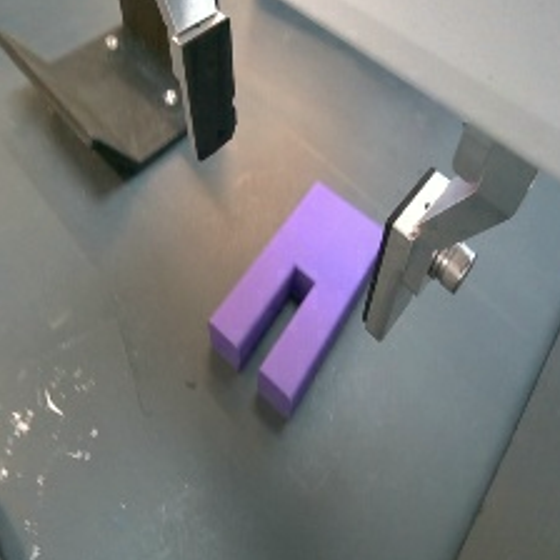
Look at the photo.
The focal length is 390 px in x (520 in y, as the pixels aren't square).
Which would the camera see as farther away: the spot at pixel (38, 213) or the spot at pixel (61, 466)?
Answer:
the spot at pixel (38, 213)
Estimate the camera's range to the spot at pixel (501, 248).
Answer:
approx. 26.1 cm
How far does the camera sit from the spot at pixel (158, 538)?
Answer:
approx. 16.8 cm
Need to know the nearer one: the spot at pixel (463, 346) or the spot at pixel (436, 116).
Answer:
the spot at pixel (463, 346)
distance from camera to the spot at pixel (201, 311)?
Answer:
approx. 22.2 cm
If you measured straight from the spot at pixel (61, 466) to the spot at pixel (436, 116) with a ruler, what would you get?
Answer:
approx. 31.8 cm
